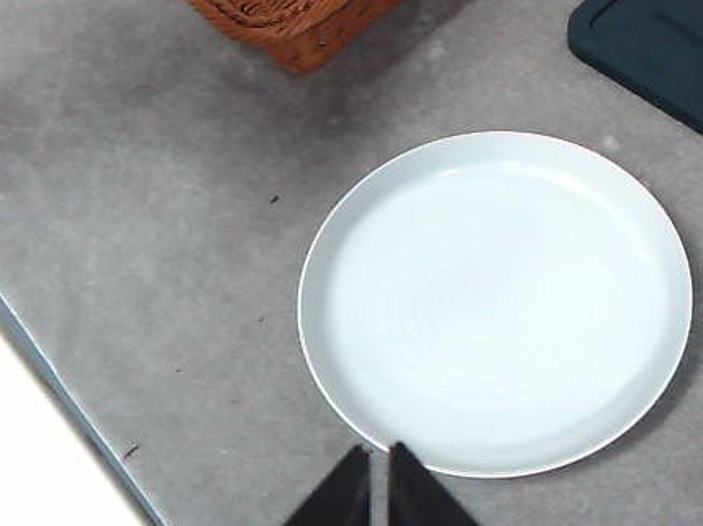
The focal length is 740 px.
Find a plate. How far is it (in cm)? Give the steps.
Location: (494, 302)
Edges: (298, 333), (691, 277)
Apparent size = sqrt((691 - 298)^2 + (333 - 277)^2) = 397 px
Physical size: about 18.5 cm
Depth = focal length * physical size / apparent size = 740 * 18.5 / 397 = 34.5 cm
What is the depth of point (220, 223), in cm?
42.6
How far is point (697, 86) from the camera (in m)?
0.401
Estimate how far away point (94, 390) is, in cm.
39.0
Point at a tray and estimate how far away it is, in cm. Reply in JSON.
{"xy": [689, 40], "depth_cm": 41.7}
